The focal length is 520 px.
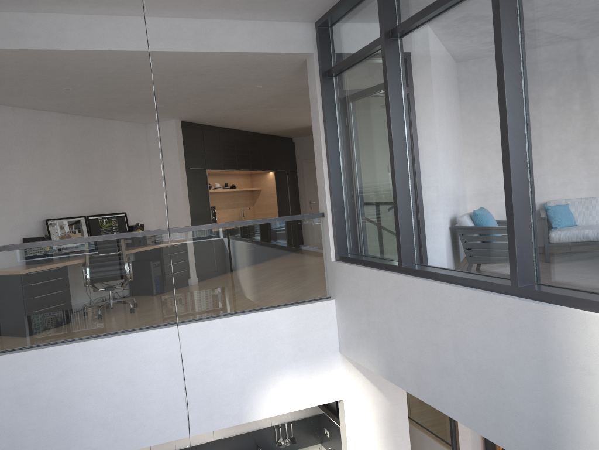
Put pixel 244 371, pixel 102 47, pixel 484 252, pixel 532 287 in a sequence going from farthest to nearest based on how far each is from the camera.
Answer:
1. pixel 244 371
2. pixel 102 47
3. pixel 484 252
4. pixel 532 287

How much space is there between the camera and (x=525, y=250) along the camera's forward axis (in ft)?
9.76

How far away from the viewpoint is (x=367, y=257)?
16.0 feet

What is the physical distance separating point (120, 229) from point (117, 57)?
351cm

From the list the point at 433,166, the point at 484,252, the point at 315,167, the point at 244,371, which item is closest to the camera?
the point at 484,252

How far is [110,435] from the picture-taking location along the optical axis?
459 cm

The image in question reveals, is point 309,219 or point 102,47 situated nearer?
point 102,47

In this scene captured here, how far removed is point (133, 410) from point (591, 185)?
13.3 feet

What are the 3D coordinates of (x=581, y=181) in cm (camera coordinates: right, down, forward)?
(144, -22, 265)

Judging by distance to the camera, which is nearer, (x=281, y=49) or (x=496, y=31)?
(x=496, y=31)

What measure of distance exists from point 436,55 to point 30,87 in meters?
4.27

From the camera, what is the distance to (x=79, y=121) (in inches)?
289

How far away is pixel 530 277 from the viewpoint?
2.99 m

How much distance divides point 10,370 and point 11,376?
5 centimetres

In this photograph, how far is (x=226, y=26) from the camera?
488cm

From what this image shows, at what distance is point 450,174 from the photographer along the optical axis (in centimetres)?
364

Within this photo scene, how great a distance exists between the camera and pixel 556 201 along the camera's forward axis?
9.22 ft

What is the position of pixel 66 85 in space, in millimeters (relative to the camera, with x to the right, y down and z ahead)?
(-2519, -1505, 5620)

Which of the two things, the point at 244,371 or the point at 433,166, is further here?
the point at 244,371

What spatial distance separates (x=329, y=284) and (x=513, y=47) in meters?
3.13

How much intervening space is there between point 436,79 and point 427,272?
4.54ft

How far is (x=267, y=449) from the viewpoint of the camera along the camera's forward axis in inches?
301

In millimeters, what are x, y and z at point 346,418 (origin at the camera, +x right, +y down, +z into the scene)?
(485, 2009, 5407)
